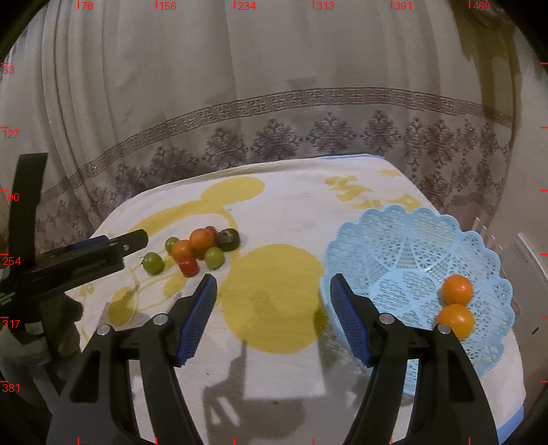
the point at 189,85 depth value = 443 millimeters
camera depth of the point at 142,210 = 464 millimeters
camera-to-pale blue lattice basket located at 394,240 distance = 227 millimeters
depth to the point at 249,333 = 203 millimeters
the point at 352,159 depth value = 469 millimeters
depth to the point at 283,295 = 234 millimeters
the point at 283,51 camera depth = 398 millimeters
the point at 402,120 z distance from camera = 451 millimeters
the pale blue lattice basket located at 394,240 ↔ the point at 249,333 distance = 201 millimeters
